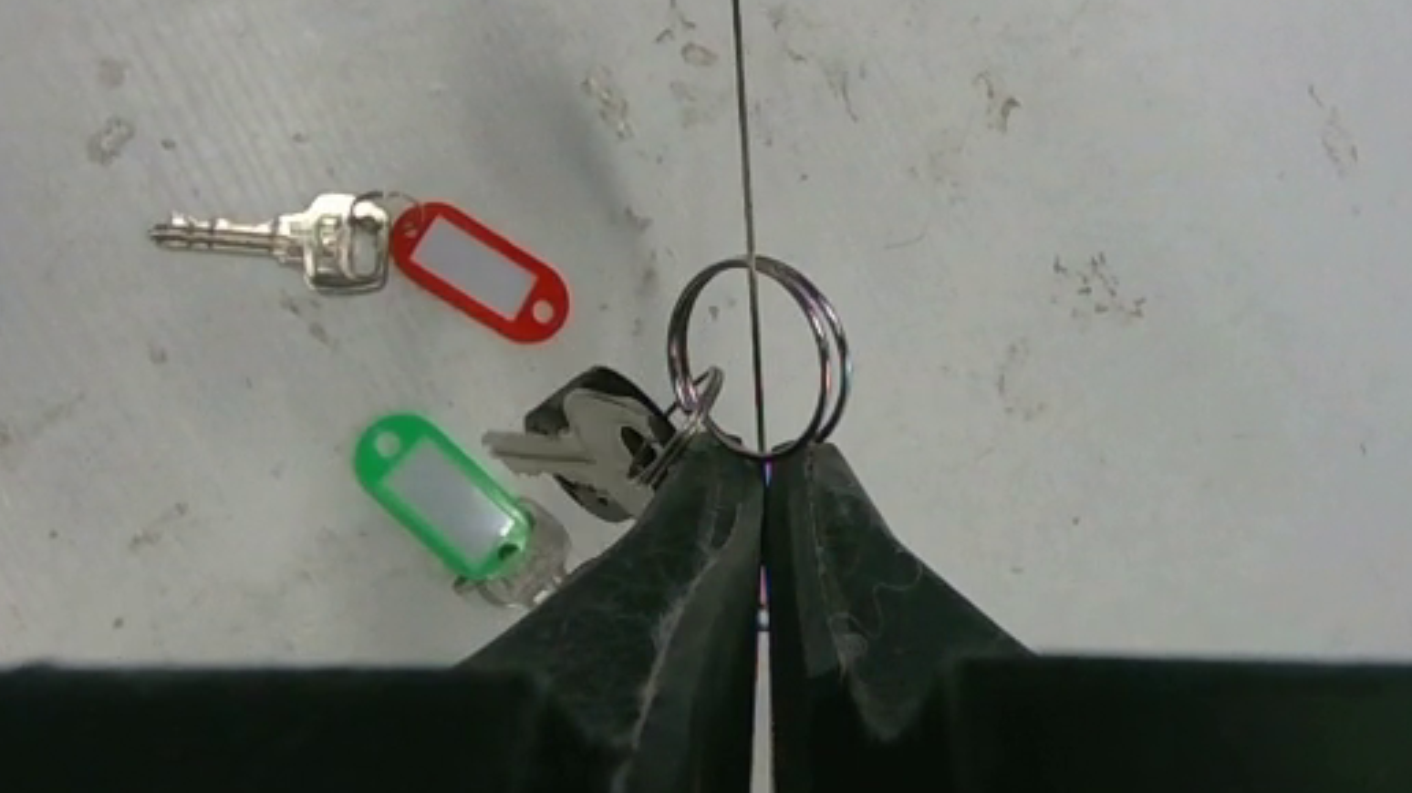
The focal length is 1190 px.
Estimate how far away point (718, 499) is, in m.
0.116
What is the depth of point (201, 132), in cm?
28.4
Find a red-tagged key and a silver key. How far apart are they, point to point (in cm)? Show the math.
Red-tagged key: at (458, 258), depth ≈ 30.3 cm
Silver key: at (329, 239), depth ≈ 29.0 cm
Offset across the image ≈ 2.8 cm
Depth offset = 30.3 - 29.0 = 1.3 cm
Straight-line distance = √(offset across the image² + depth offset²) = √(2.8² + 1.3²) = 3.1 cm
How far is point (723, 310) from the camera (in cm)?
33.3
